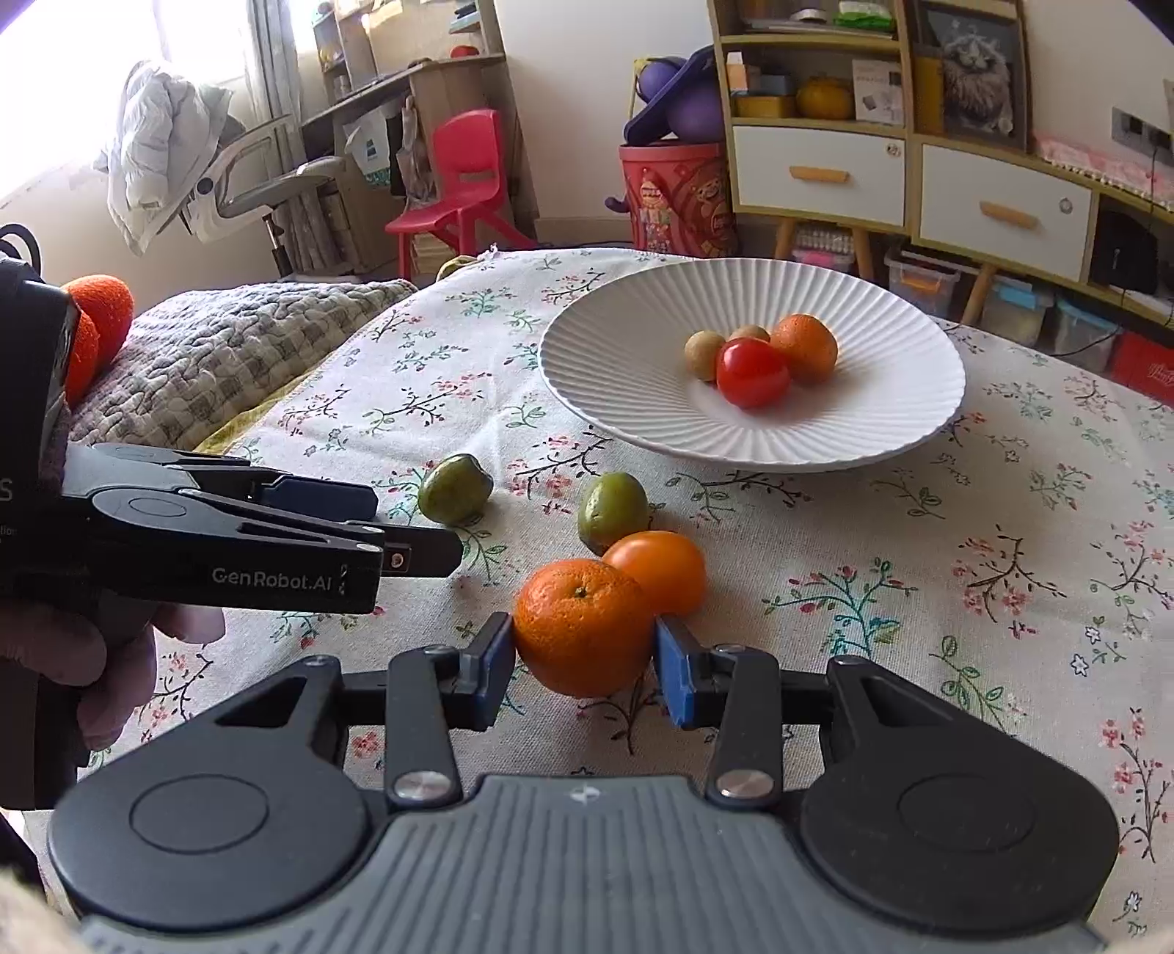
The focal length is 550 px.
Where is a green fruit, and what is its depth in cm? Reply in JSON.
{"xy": [613, 508], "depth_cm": 19.7}
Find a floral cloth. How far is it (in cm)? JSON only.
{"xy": [1000, 564], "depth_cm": 16.7}
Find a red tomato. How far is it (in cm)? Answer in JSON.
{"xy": [752, 369], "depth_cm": 24.0}
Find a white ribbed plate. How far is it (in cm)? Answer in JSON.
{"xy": [613, 352], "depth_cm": 27.5}
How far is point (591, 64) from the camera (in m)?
1.142
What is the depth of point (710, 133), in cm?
94.6
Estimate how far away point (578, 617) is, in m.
0.126
